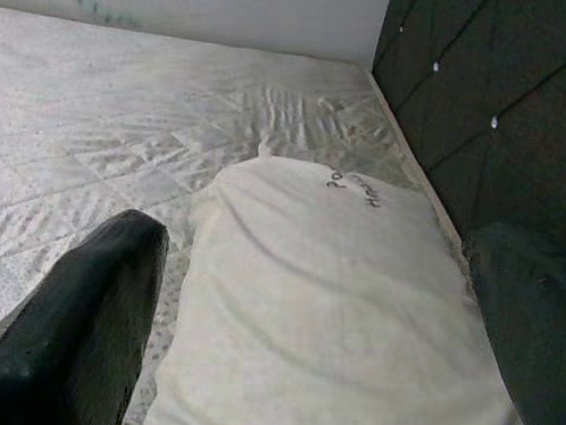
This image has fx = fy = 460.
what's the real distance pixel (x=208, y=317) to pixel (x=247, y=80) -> Around 34.7 in, point to point.
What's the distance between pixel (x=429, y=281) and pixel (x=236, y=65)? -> Approximately 37.6 in.
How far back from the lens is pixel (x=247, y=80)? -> It's about 46.2 in away.
